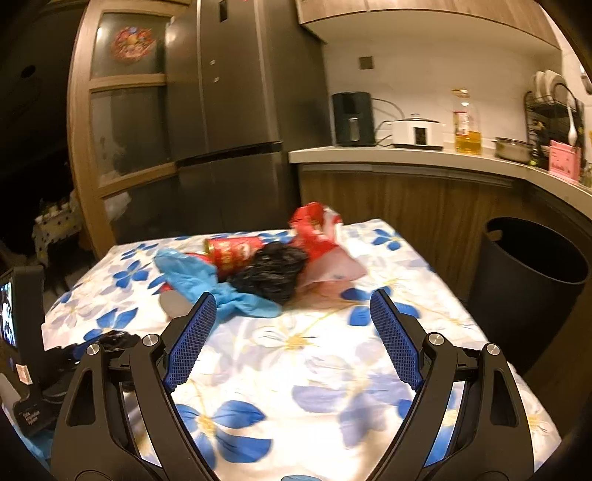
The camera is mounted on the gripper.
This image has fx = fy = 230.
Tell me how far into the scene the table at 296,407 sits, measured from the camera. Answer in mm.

147

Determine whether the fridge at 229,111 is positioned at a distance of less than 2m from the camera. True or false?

True.

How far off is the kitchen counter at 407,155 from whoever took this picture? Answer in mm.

692

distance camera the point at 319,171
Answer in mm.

901

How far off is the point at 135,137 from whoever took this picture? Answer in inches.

38.9

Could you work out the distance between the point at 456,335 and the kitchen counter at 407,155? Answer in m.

0.682

